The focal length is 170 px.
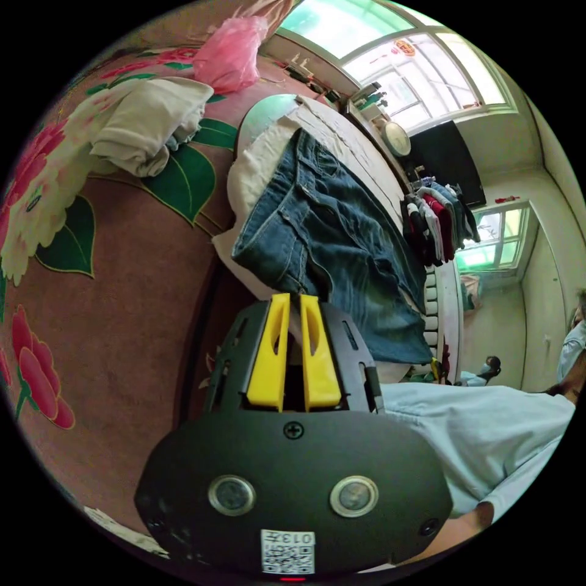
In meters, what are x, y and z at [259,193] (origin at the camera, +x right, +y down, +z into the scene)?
(-0.061, -0.178, 0.264)

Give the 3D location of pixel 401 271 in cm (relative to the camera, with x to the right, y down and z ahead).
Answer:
(44.4, -10.8, 63.7)

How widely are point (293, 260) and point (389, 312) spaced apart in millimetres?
400

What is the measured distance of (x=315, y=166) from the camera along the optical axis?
0.335 meters

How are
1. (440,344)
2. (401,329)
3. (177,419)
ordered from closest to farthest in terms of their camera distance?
(177,419)
(401,329)
(440,344)

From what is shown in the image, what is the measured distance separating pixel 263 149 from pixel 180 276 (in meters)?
0.299

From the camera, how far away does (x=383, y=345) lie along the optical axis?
1.481 ft

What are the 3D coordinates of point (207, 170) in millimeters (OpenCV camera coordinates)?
(-192, -276, 286)

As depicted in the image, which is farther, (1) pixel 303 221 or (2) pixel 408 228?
(2) pixel 408 228

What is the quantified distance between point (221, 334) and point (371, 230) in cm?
49.5

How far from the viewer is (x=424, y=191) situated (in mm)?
727

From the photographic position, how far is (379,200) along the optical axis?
62.4cm

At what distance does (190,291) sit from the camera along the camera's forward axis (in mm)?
265

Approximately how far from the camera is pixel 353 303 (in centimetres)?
37.4

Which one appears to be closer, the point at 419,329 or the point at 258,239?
the point at 258,239

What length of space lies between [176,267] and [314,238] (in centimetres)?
25.5

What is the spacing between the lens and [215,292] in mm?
290

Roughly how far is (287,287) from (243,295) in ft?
0.366

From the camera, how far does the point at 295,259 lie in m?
0.272

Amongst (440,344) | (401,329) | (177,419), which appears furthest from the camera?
(440,344)

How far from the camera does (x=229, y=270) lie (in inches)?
12.14

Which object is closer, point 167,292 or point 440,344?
point 167,292

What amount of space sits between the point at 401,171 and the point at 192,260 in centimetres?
168.2
